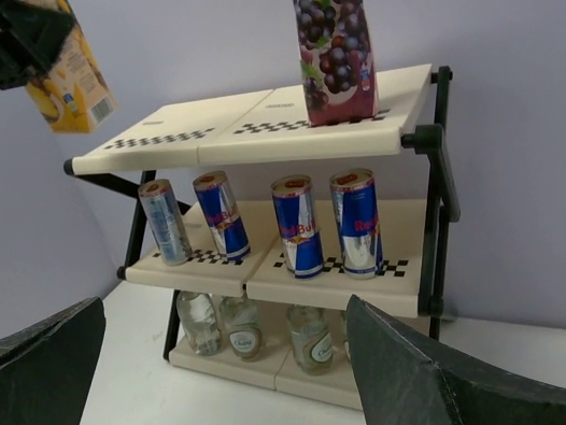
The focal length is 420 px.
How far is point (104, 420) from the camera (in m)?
0.759
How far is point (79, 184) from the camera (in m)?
1.035
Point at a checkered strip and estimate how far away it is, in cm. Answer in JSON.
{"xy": [283, 126], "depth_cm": 50.7}
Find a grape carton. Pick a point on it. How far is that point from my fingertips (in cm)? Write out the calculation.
Where the fingertips would meet: pixel (222, 308), depth ≈ 14.9 cm
Grape carton: pixel (338, 67), depth ≈ 42.2 cm
Forward = object depth - fingertip depth = 42.2 - 14.9 = 27.3 cm
Right of the fingertips ≈ 10.6 cm
Down from the fingertips ≈ -20.8 cm
Straight-line distance = √(forward² + right² + down²) = √(27.3² + 10.6² + (-20.8)²) = 35.9 cm
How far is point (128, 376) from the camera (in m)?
0.838
